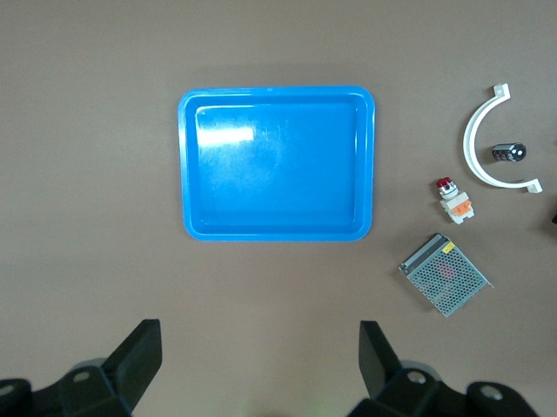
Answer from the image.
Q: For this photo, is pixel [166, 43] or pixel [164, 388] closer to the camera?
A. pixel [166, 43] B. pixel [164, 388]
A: A. pixel [166, 43]
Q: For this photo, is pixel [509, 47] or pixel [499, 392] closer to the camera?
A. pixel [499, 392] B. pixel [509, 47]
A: A. pixel [499, 392]
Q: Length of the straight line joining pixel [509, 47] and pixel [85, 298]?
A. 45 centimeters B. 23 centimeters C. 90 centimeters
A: C. 90 centimeters
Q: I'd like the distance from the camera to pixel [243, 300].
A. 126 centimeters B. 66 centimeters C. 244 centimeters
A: B. 66 centimeters
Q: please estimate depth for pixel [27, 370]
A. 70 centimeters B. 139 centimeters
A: A. 70 centimeters
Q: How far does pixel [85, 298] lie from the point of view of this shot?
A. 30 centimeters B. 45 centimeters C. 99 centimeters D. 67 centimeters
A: D. 67 centimeters
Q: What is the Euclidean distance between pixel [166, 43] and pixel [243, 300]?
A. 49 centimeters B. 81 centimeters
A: A. 49 centimeters
